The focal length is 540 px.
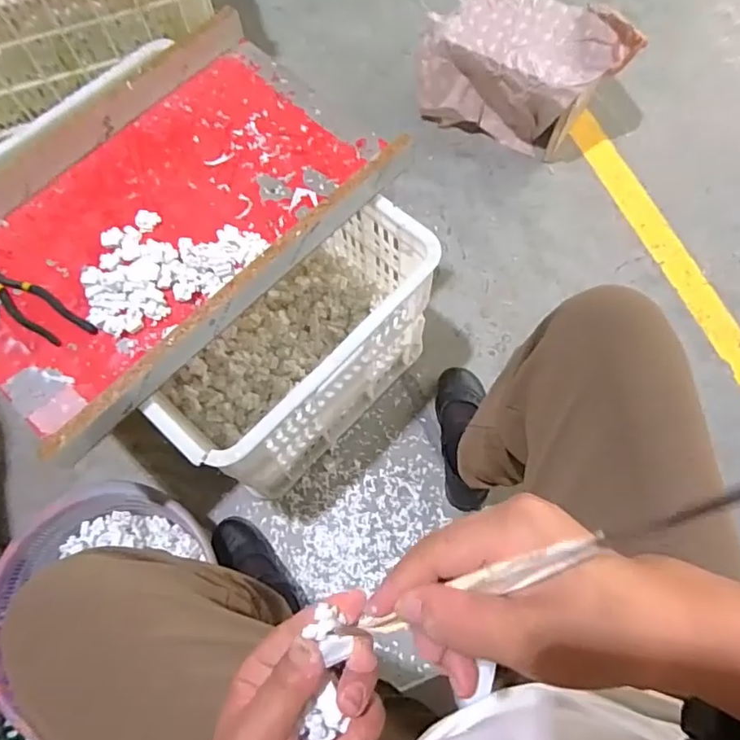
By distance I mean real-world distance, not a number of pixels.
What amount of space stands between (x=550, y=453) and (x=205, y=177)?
23.44 inches

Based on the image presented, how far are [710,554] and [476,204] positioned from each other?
883 millimetres

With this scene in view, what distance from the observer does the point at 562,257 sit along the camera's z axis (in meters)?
1.075

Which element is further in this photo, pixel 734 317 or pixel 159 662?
pixel 734 317

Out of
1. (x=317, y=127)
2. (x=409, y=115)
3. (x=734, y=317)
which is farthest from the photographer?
(x=409, y=115)

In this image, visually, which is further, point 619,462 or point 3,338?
point 3,338

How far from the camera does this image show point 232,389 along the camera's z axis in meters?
0.883

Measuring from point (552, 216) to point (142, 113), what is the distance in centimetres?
77.0

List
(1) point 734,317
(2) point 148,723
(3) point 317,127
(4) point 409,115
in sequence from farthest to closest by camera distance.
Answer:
1. (4) point 409,115
2. (1) point 734,317
3. (3) point 317,127
4. (2) point 148,723

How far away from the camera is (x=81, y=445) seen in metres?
0.597

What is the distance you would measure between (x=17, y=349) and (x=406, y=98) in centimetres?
93.2

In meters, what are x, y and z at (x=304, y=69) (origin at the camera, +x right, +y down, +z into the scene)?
(-0.140, -0.638, 1.189)

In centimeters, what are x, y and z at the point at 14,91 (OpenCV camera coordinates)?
(-71.6, -55.7, 111.2)

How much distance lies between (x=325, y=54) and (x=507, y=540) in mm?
1267

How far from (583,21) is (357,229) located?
0.649m

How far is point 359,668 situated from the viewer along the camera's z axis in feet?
0.866

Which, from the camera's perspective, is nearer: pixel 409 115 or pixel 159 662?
pixel 159 662

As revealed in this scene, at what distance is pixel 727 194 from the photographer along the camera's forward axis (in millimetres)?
1135

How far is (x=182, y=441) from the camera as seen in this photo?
2.099 ft

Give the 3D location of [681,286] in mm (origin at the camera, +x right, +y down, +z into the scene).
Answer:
(596, -156, 1050)

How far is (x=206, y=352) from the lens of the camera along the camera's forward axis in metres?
0.904

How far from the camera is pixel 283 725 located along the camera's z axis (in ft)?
0.811

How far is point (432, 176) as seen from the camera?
1.154m
